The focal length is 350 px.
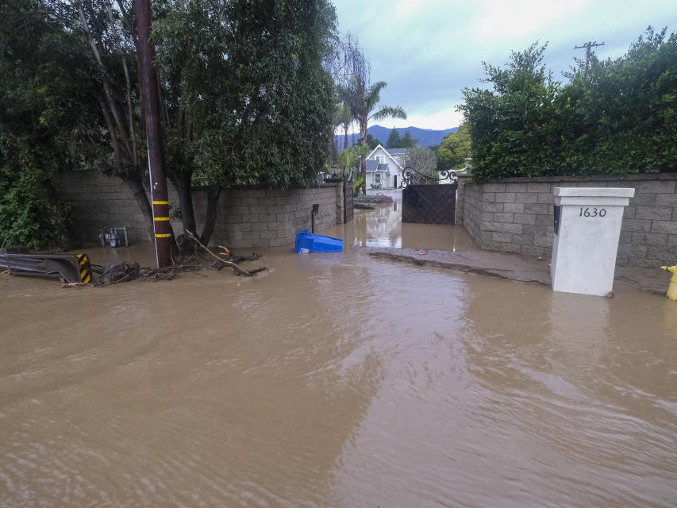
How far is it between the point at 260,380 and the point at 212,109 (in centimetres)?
621

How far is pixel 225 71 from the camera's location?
22.8 feet

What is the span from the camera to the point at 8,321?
177 inches

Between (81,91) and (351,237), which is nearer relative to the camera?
(81,91)

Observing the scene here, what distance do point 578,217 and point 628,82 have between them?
3.06 m

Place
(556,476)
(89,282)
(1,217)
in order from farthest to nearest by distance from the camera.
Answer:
(1,217) → (89,282) → (556,476)

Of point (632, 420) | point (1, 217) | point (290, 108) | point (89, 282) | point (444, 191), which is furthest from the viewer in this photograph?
point (444, 191)

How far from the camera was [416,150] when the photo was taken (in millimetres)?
41913

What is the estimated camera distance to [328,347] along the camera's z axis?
11.7 feet

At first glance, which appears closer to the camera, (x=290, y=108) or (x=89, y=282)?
(x=89, y=282)

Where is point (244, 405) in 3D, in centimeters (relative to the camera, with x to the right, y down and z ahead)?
(-70, 113, 263)

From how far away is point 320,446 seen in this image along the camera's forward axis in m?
2.20

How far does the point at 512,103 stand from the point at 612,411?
22.6ft

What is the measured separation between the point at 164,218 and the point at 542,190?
7.65 m

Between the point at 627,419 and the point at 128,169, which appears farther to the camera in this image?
the point at 128,169

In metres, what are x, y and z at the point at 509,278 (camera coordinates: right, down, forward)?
(2.84, 0.40, 5.83)

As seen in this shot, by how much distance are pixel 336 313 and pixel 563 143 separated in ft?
19.2

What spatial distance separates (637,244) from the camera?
6.13 metres

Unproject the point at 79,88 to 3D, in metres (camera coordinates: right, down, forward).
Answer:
(-5.45, -3.49, 7.41)

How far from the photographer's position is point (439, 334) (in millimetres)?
3796

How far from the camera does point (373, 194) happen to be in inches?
1302

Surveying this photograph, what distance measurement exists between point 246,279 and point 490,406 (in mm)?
4760

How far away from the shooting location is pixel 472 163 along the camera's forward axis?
8.42m
